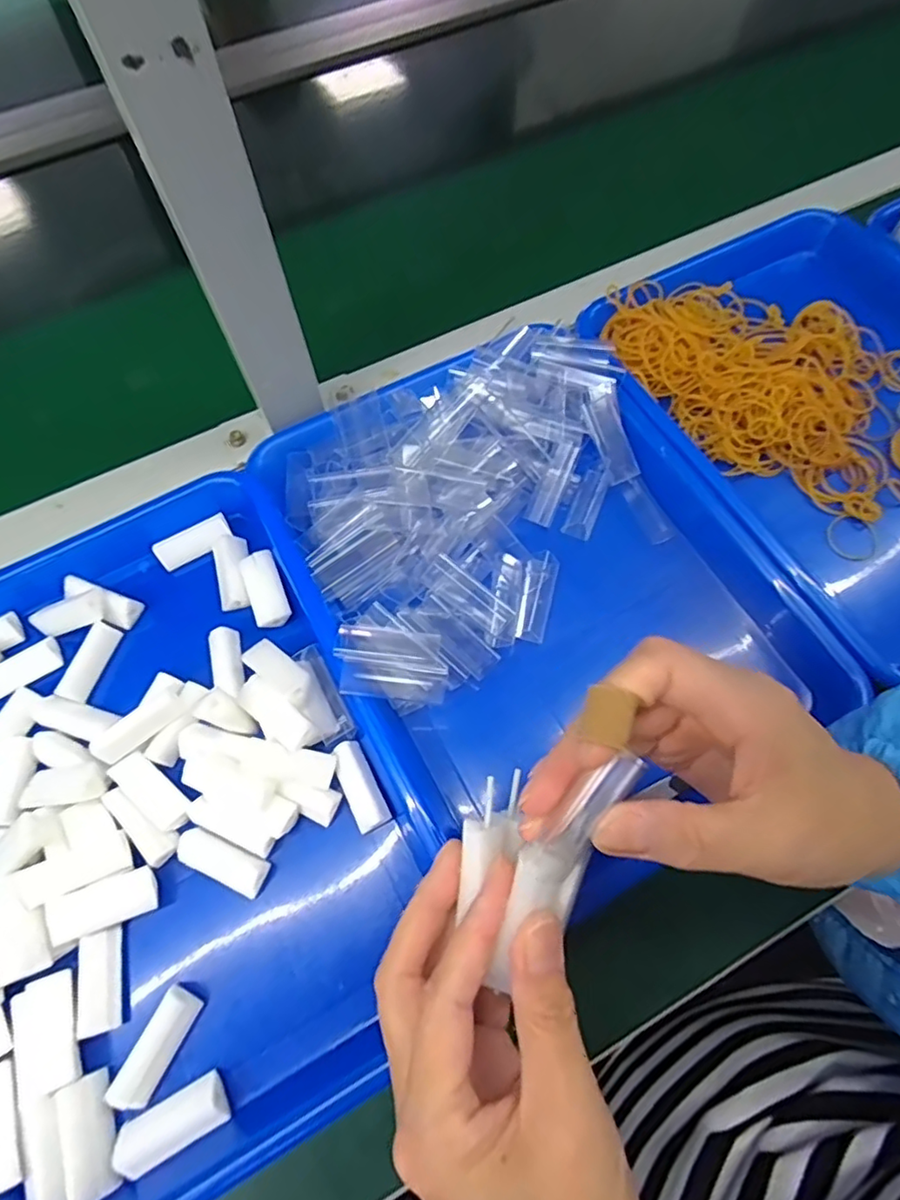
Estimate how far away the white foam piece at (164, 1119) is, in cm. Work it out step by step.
Opposite edges: (112, 1164), (225, 1090)
Real size ≈ 6.0 cm
Size in the image = sqrt((225 - 112)^2 + (1164 - 1090)^2) = 135 px
Focal length ≈ 600 px
Depth = focal length * real size / size in the image = 600 * 6.0 / 135 = 26.7 cm
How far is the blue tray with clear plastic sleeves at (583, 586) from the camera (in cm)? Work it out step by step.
Opposite edges: (339, 680), (730, 515)
Real size ≈ 26.1 cm
Size in the image = sqrt((730 - 339)^2 + (680 - 515)^2) = 424 px
Depth = focal length * real size / size in the image = 600 * 26.1 / 424 = 36.9 cm
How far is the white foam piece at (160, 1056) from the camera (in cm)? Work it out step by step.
Opposite edges: (188, 990), (119, 1111)
Real size ≈ 6.5 cm
Size in the image = sqrt((188 - 119)^2 + (1111 - 990)^2) = 139 px
Depth = focal length * real size / size in the image = 600 * 6.5 / 139 = 28.1 cm
